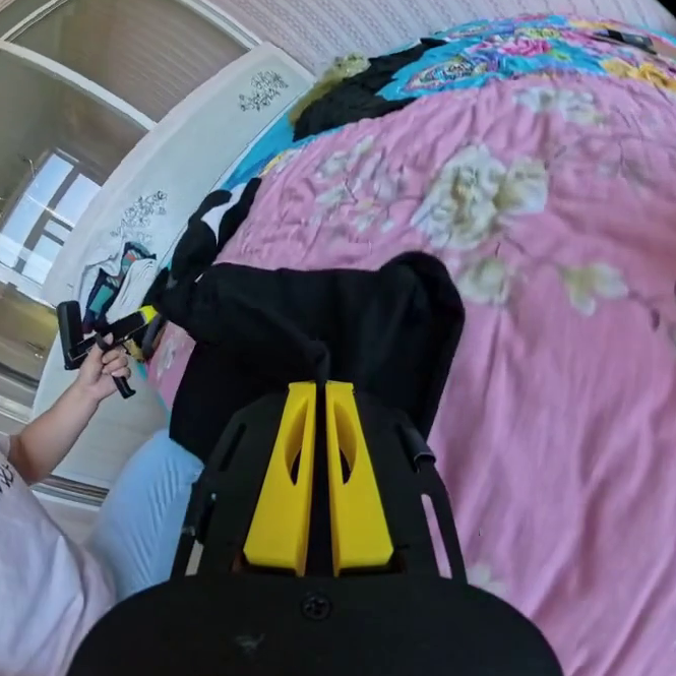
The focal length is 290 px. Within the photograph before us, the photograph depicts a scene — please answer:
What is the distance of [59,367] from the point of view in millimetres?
951

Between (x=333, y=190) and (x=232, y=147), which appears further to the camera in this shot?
(x=232, y=147)

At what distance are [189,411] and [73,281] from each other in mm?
1077

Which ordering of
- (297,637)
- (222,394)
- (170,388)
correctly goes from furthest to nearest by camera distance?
(170,388) > (222,394) > (297,637)

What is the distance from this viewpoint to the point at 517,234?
24.2cm

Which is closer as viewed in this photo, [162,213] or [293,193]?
[293,193]

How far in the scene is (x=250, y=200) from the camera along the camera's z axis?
31.72 inches

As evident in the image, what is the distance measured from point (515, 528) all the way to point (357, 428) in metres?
0.144

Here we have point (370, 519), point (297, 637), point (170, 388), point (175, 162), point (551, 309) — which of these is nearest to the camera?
point (297, 637)

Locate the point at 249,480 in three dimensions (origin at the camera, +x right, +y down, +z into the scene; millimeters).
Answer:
(-24, 39, 69)

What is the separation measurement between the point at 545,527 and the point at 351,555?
0.525 feet

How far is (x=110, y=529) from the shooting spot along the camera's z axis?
35.3 cm

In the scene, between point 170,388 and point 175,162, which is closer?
point 170,388

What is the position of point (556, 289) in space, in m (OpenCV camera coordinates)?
(0.174, -0.045, 0.193)

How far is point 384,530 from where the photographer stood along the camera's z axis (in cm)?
5.8

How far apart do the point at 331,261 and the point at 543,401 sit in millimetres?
324

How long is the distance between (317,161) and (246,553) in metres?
0.771

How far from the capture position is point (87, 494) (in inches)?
48.84

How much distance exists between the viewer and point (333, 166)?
570 mm

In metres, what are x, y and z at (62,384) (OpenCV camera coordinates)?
(-1.321, 0.169, 0.964)

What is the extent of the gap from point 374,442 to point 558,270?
0.740ft

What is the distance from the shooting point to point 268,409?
0.099 meters

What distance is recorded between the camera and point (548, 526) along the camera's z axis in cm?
12.5
